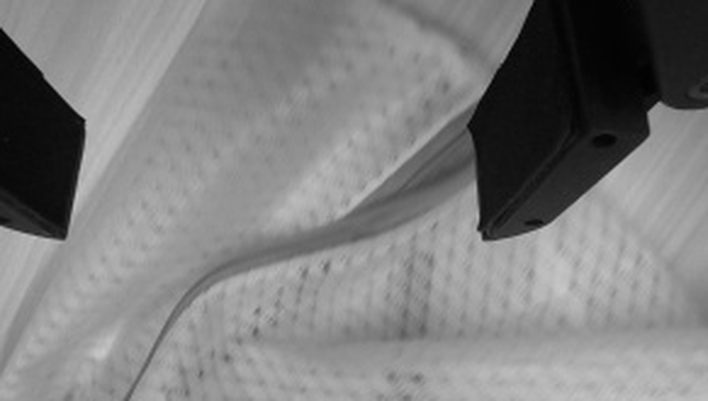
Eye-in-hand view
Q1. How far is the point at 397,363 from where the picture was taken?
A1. ~6.9 in.

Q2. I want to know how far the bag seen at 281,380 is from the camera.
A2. ~6.9 in.

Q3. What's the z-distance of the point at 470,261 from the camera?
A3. ~6.7 in.

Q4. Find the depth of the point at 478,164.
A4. ~4.0 in.

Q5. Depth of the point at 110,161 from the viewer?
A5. ~6.5 in.

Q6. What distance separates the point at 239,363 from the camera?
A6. ~6.9 in.

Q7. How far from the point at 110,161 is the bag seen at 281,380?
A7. ~3.6 in.

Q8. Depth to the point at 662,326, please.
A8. ~7.0 in.

